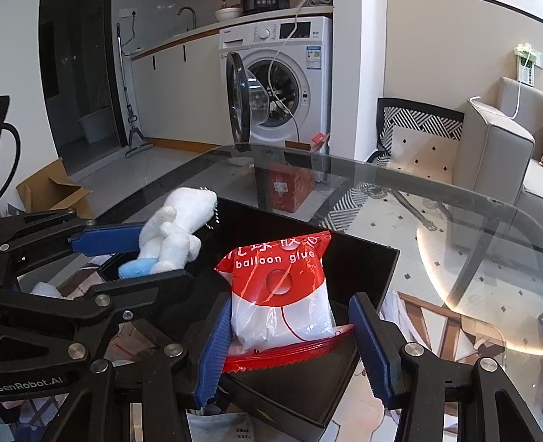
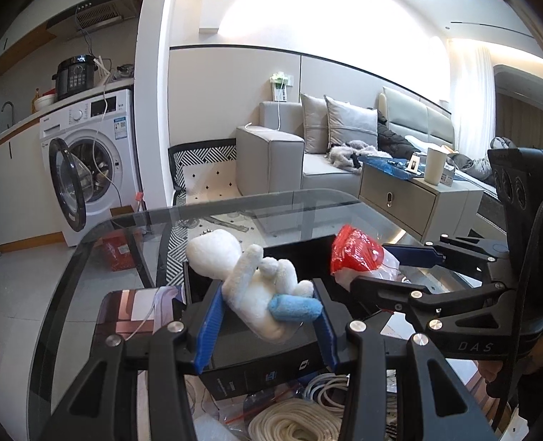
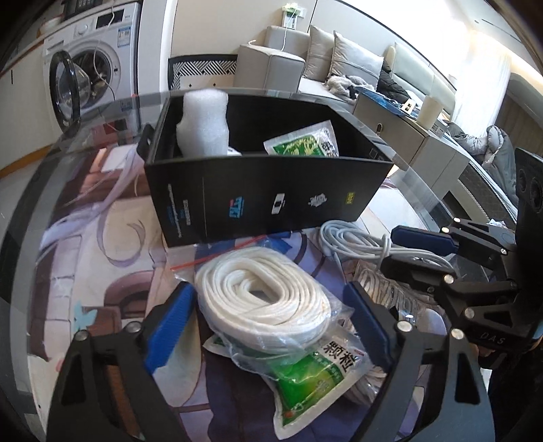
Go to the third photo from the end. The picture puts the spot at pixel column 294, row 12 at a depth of 37.0 inches.
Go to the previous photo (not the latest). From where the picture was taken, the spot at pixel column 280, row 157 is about 39.3 inches away.
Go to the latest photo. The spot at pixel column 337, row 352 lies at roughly 3.5 inches from the camera.
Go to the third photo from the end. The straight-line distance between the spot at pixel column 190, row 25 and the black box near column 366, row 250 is 99.2 inches.
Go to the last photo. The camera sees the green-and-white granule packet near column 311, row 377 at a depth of 3.1 inches.
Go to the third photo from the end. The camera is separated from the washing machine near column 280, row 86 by 45.1 inches.
